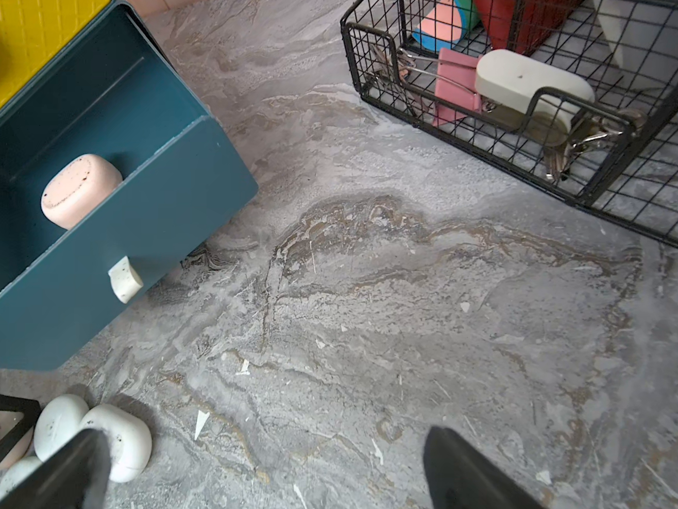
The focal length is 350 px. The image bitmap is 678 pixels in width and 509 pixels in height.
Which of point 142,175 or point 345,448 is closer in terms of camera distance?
point 142,175

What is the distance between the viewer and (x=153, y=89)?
267mm

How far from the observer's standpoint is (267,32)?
39.7 centimetres

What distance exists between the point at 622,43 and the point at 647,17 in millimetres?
16

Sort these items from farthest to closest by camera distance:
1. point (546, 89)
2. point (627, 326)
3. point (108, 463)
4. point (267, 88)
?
1. point (267, 88)
2. point (627, 326)
3. point (546, 89)
4. point (108, 463)

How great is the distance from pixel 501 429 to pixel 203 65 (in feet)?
1.47

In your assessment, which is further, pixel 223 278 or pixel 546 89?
pixel 223 278

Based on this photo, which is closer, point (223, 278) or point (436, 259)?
point (436, 259)

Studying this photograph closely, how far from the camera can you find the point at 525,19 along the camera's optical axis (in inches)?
10.30

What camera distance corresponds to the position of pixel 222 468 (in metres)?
0.23

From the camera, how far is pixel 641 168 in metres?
0.25

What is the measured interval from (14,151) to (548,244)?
421mm

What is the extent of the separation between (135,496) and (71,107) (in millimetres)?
306

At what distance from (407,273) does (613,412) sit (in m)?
0.12

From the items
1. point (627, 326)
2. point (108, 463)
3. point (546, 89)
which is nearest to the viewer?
point (108, 463)

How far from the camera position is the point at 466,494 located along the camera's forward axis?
0.09m

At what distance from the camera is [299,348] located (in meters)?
0.25

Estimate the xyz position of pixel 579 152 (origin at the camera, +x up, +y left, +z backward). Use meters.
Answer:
(0.061, -0.148, -0.255)

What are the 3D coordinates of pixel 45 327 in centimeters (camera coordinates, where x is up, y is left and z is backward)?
(-4.0, 16.9, -17.0)

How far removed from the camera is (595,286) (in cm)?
23.2

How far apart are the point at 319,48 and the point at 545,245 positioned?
27.1cm

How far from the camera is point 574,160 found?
0.836 ft

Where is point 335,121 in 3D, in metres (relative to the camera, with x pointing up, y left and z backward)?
(0.114, 0.007, -0.321)
